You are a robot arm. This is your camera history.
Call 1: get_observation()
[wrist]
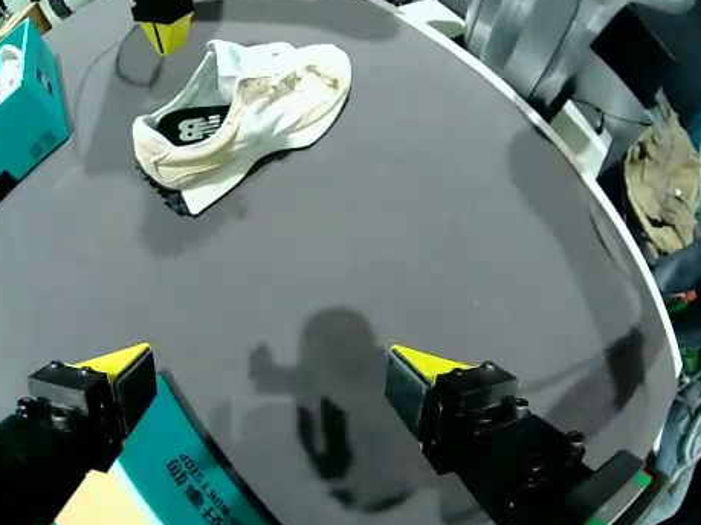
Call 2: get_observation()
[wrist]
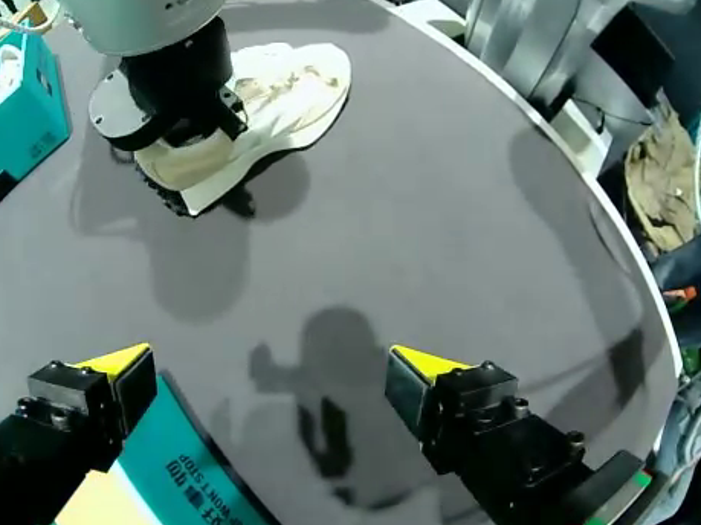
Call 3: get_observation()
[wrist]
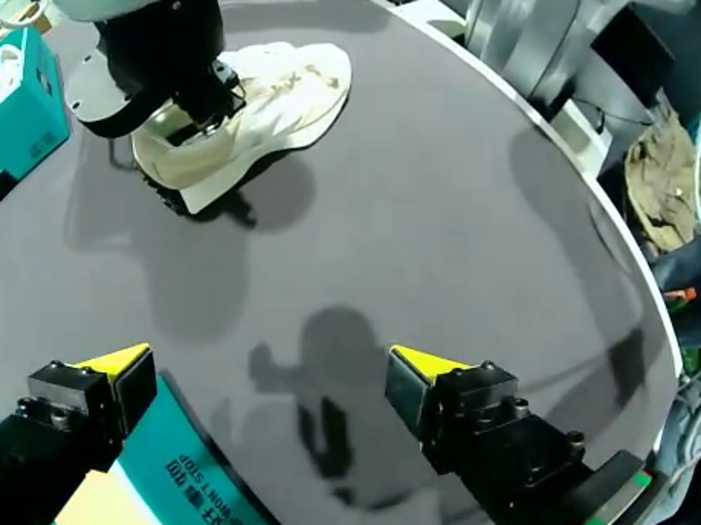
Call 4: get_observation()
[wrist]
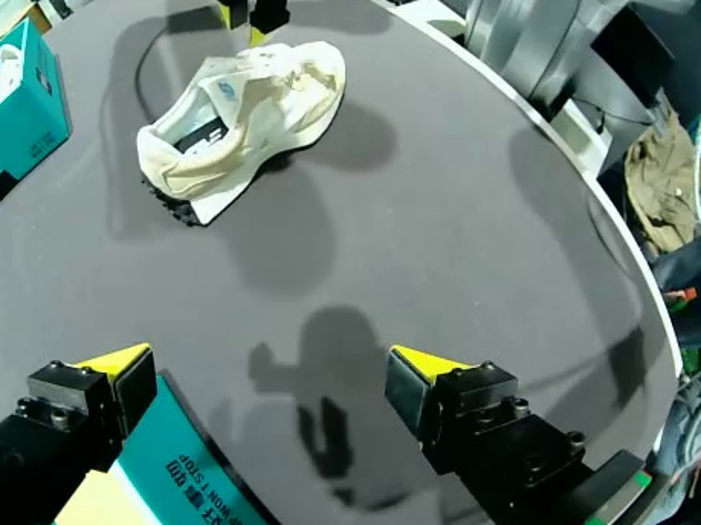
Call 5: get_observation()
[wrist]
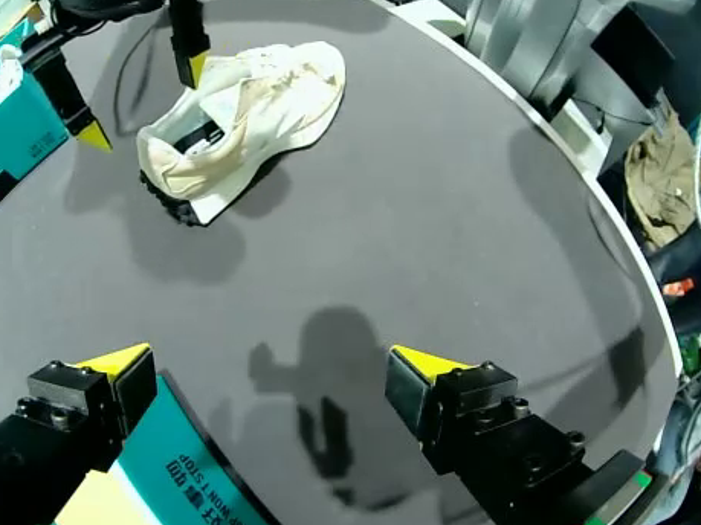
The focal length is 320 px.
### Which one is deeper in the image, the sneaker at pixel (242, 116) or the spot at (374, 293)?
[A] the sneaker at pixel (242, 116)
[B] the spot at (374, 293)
[B]

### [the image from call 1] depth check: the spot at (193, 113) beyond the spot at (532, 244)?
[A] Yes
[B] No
[B]

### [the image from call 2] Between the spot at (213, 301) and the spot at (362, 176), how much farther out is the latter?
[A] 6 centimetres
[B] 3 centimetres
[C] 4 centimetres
[A]

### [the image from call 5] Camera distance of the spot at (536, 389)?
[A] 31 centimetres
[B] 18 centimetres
[A]

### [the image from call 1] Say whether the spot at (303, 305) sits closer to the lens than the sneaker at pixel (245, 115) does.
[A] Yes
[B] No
[B]

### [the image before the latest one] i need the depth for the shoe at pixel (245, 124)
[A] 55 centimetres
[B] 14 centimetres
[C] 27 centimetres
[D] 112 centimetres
[C]

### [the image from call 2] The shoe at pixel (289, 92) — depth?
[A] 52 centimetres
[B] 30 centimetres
[B]

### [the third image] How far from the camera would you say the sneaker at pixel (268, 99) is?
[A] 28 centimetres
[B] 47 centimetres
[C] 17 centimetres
[A]

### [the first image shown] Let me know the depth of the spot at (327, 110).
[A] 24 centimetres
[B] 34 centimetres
[B]

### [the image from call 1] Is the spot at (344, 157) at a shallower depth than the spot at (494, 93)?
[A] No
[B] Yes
[B]

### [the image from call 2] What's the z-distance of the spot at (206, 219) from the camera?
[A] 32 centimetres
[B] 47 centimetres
[A]

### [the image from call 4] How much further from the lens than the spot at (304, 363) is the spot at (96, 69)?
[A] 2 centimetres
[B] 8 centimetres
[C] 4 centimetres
[B]

